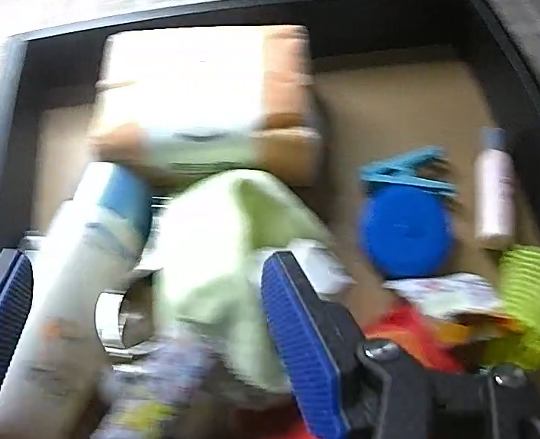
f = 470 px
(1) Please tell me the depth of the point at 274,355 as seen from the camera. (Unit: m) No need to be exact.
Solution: 0.17 m.
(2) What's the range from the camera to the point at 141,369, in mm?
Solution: 173 mm.
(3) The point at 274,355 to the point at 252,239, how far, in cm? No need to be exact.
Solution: 5 cm.
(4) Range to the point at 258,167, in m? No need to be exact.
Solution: 0.22 m.
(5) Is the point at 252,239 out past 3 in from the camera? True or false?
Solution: True.
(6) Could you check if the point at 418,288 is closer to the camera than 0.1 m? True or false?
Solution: False.
